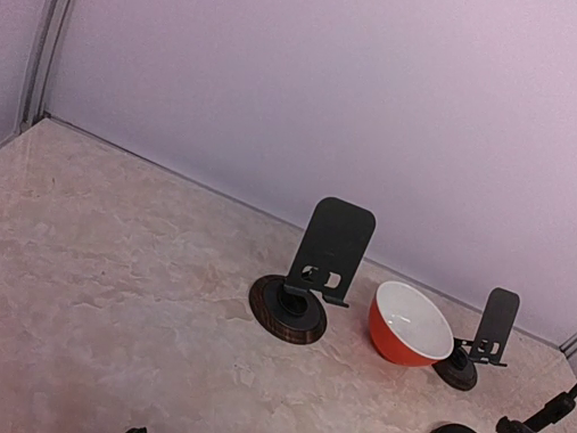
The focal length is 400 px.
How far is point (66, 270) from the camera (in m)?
0.313
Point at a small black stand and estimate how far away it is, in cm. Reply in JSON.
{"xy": [286, 307], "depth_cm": 41.8}
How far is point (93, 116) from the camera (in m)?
0.492
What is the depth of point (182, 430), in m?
0.272
